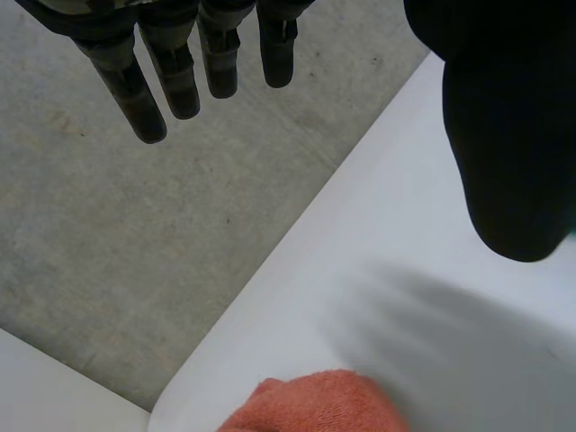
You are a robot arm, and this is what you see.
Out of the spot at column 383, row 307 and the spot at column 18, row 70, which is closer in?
The spot at column 383, row 307
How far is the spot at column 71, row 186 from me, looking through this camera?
22.5 in
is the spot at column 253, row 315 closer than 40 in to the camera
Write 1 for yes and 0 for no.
1
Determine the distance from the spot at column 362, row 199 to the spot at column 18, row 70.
21.9 in
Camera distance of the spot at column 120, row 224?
23.5 in
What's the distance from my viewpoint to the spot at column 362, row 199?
18.6 in
